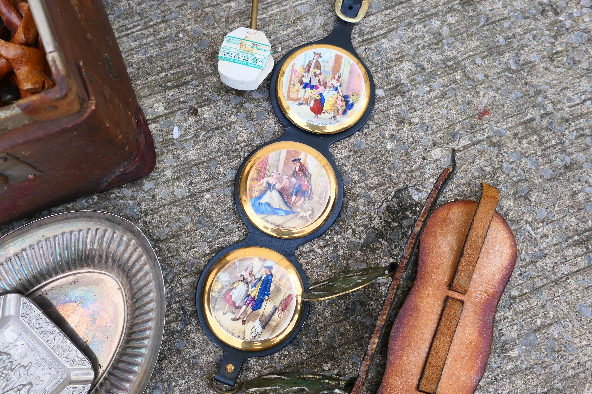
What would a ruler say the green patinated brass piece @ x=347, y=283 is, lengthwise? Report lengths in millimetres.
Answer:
82
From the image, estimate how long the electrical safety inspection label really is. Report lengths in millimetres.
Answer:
48
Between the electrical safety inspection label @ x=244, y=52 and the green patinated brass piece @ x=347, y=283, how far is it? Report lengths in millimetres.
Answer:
240
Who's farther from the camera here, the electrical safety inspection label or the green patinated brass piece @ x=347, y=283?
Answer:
electrical safety inspection label
